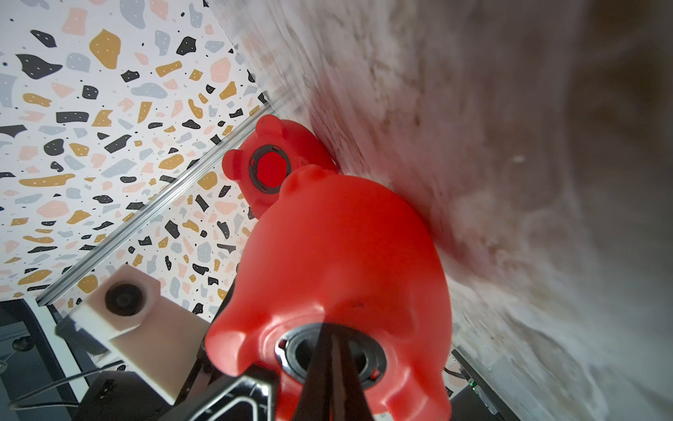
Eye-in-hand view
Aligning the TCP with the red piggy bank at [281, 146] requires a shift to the left.
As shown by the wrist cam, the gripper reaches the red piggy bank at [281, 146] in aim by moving up.
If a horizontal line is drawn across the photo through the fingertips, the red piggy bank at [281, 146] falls above it.
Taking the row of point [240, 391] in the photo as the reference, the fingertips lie above it.
